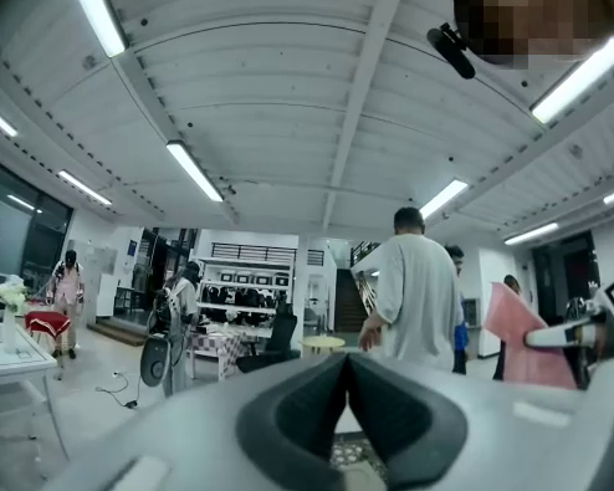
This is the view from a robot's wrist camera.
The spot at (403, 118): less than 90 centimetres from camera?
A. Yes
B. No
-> B. No
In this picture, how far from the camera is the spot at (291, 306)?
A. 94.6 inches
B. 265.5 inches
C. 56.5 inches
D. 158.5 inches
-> A. 94.6 inches
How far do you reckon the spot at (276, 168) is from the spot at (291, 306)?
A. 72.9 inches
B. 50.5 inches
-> A. 72.9 inches
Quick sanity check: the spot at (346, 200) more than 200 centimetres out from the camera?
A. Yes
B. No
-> A. Yes
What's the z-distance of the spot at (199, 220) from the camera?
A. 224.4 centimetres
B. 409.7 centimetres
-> B. 409.7 centimetres
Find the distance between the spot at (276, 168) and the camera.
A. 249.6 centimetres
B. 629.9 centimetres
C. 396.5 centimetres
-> A. 249.6 centimetres
